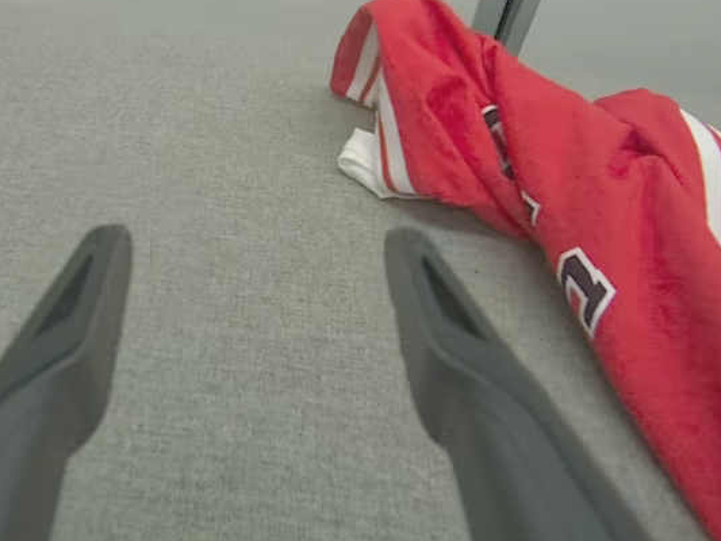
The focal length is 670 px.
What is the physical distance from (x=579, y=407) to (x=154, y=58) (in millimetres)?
291

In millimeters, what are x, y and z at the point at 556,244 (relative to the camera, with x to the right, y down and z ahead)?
(69, -10, 246)

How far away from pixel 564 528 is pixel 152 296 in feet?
0.605

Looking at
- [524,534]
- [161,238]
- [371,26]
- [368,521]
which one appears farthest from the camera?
[371,26]

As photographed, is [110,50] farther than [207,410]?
Yes

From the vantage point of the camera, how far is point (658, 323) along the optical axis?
225 millimetres

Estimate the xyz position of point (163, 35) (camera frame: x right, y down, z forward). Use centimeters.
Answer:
(-12.7, -15.1, 40.6)

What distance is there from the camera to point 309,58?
400 millimetres

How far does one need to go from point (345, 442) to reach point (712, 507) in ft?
0.337

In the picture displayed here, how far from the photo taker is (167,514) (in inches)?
6.92

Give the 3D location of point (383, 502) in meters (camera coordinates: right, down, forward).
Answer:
(0.006, 0.064, 0.193)

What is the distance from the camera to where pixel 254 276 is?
0.243 m

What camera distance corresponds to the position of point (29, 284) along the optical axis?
0.219 m

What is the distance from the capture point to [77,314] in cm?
8.1

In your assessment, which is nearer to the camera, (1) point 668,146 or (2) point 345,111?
(1) point 668,146

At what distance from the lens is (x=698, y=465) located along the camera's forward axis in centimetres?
20.7

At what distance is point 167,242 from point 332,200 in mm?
74

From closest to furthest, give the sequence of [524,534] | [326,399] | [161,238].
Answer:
[524,534]
[326,399]
[161,238]

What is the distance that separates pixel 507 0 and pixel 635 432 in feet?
2.023

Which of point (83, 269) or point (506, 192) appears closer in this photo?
point (83, 269)

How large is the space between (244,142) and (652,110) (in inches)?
6.81

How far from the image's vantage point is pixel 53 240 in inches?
9.33

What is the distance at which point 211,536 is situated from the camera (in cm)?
17.5
